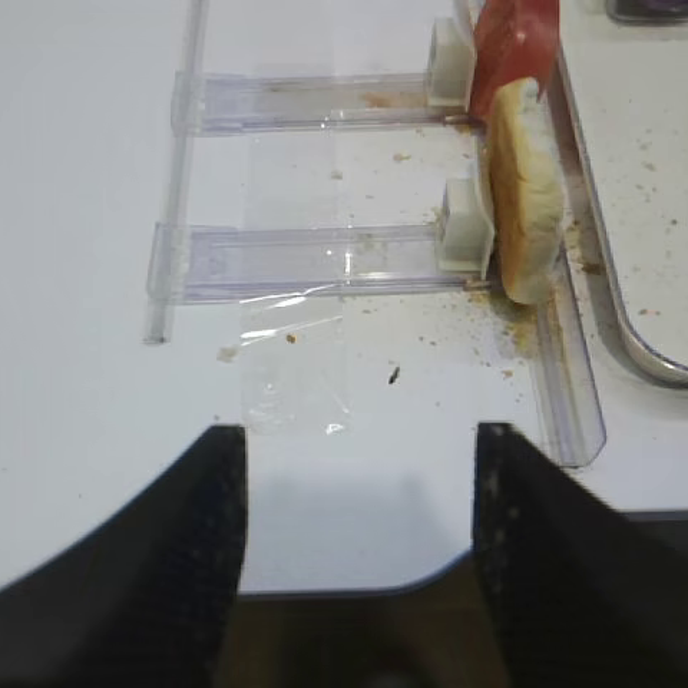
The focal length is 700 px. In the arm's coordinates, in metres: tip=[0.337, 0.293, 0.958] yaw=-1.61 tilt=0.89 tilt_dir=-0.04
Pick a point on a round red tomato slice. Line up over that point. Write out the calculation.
Round red tomato slice: pixel (515, 29)
Going straight down, the gripper lands at: (357, 596)
Offset right in the picture ≈ 0.072 m
Offset up in the picture ≈ 0.223 m
Picture right, in the arm's axes = (cos(yaw), sin(yaw)) = (cos(-1.61), sin(-1.61)) = (-0.039, -0.999)
Picture up, in the arm's axes = (-sin(yaw), cos(yaw)) = (0.999, -0.039)
Move = offset right · picture right + offset up · picture up = 0.072 · (-0.039, -0.999) + 0.223 · (0.999, -0.039) = (0.220, -0.081) m
Goal = tip + move = (0.337, 0.293) + (0.220, -0.081) = (0.557, 0.212) m
Length of the move = √(0.220² + (-0.081)²) = 0.234 m
Lined up already (within 0.02 m)? 0.234 ≥ 0.02, so no
